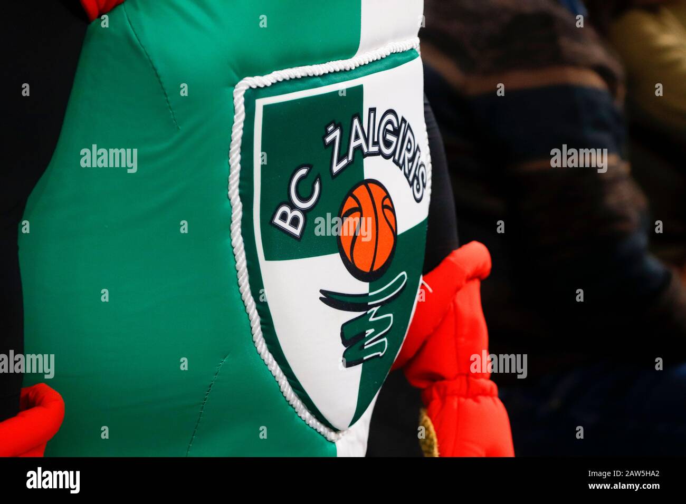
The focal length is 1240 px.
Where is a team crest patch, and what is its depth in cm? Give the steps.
Pixel: (331, 223)
Edges: (322, 431), (339, 64)
Span in pixels = sqrt((339 - 322)^2 + (431 - 64)^2) = 367 px
Actual span: about 33.3 cm
Depth = focal length * actual span / span in pixels = 1240 * 33.3 / 367 = 112.5 cm
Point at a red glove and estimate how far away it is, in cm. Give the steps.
Pixel: (449, 360)
Edges: (445, 258), (466, 455)
Span in pixels = sqrt((466 - 445)^2 + (455 - 258)^2) = 198 px
Actual span: about 21.4 cm
Depth = focal length * actual span / span in pixels = 1240 * 21.4 / 198 = 134.0 cm
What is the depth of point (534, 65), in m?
1.627
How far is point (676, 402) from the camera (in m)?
1.750
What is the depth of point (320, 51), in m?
1.090
